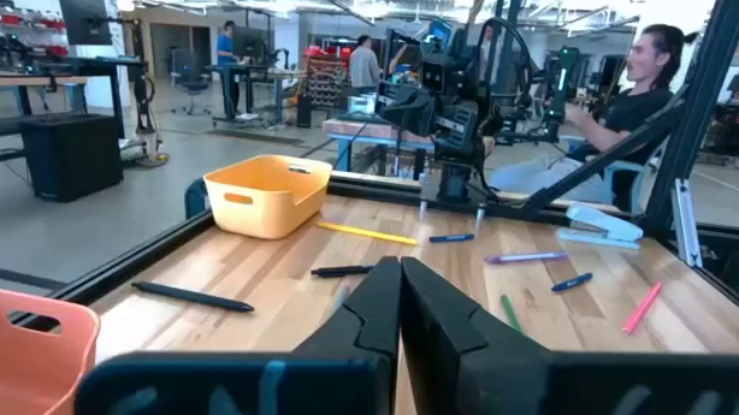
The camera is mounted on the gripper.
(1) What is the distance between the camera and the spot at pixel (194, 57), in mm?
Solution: That's 4680 mm.
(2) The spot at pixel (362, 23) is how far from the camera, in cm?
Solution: 450.6 cm, roughly.
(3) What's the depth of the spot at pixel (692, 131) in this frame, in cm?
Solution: Approximately 62.9 cm.
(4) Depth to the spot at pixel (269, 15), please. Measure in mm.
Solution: It's 4630 mm away.
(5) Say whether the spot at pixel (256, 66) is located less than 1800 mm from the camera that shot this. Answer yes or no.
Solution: No.
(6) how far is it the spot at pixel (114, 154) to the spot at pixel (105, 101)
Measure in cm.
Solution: Approximately 89.2 cm.
